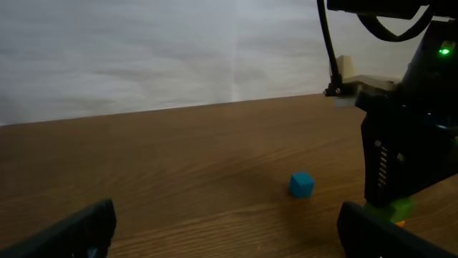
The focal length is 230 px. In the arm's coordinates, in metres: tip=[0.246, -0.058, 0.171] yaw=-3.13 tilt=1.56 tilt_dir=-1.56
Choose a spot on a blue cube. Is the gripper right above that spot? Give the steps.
Blue cube: at (301, 183)
Where the gripper would land: below the image
Error right in the image ~ 0.108 m
Error up in the image ~ 0.210 m
Image right, in the arm's axes = (cos(yaw), sin(yaw)) = (cos(-3.13), sin(-3.13)) = (-1.000, -0.012)
Image up, in the arm's axes = (-sin(yaw), cos(yaw)) = (0.012, -1.000)
Move = error right * image right + error up * image up = 0.108 * (-1.000, -0.012) + 0.210 * (0.012, -1.000) = (-0.105, -0.211) m
Goal = tip + move = (0.246, -0.058) + (-0.105, -0.211) = (0.141, -0.269) m
Length of the move = sqrt((-0.105)**2 + (-0.211)**2) = 0.236 m
Lined up (within 0.02 m)? 0.236 >= 0.02, so no
